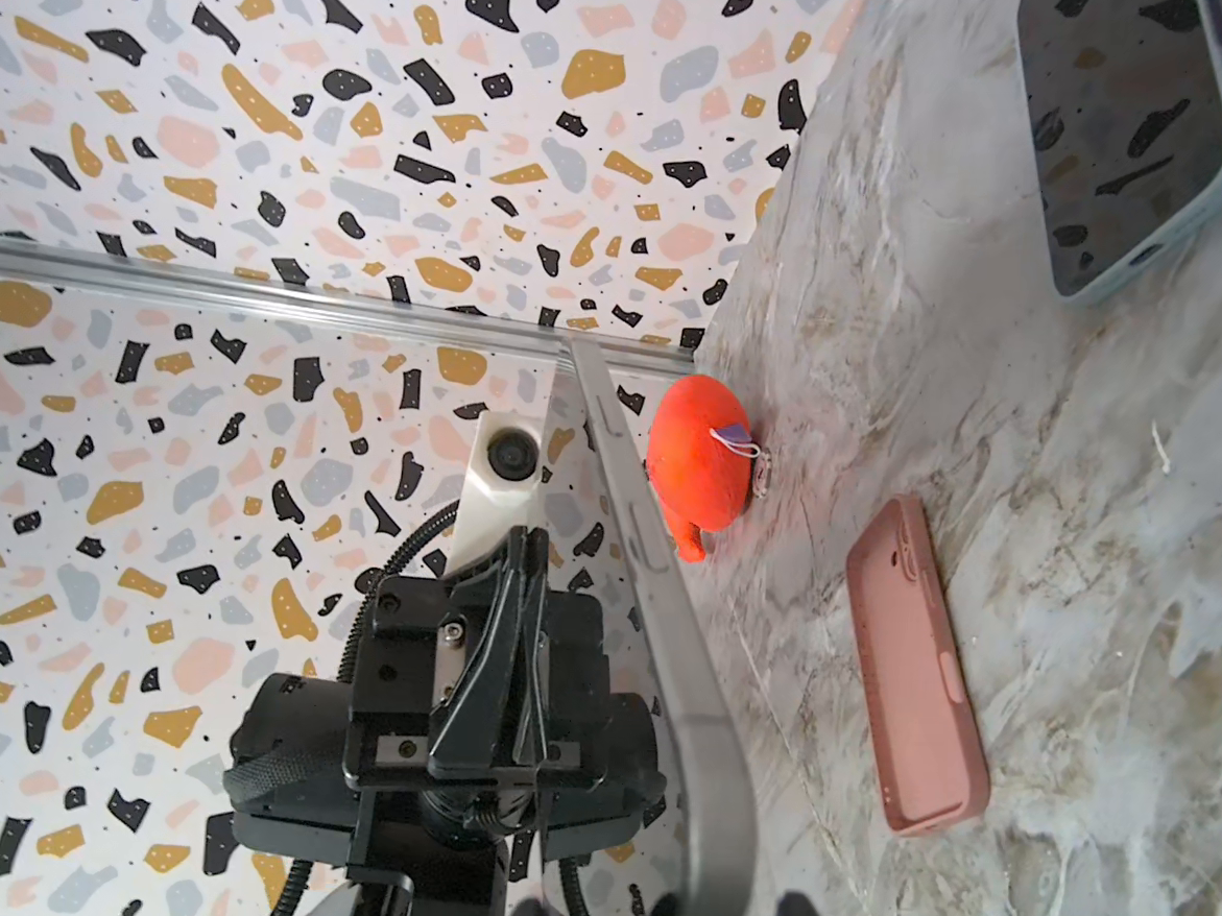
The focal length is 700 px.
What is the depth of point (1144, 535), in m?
0.230
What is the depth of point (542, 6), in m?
0.561
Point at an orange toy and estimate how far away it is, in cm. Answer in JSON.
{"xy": [700, 435], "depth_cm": 59.1}
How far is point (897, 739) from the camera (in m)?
0.358
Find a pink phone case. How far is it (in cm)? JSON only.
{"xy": [923, 717], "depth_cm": 33.9}
